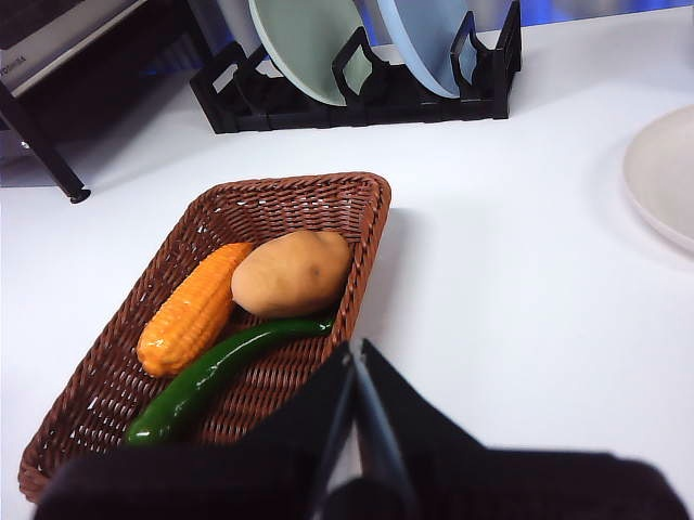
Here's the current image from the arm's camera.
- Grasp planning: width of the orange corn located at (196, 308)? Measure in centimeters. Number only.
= 4.8
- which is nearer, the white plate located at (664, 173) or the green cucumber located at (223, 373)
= green cucumber
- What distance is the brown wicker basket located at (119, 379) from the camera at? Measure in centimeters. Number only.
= 36.2
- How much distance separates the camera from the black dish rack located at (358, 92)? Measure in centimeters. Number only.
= 62.7
